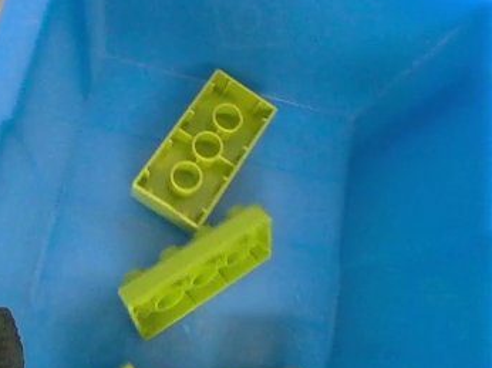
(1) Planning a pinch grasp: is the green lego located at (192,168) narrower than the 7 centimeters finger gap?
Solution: Yes.
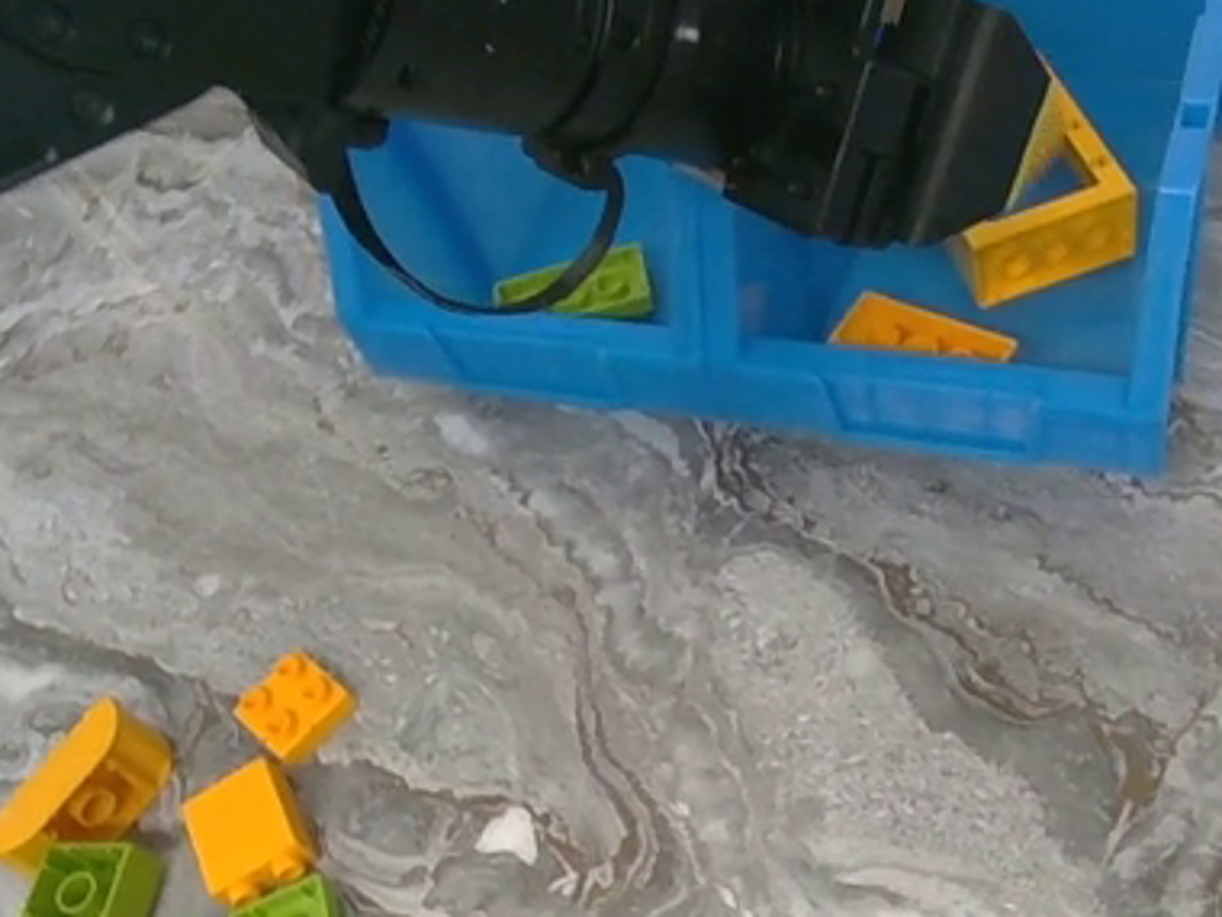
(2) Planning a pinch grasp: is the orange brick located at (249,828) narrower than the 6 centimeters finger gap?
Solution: Yes.
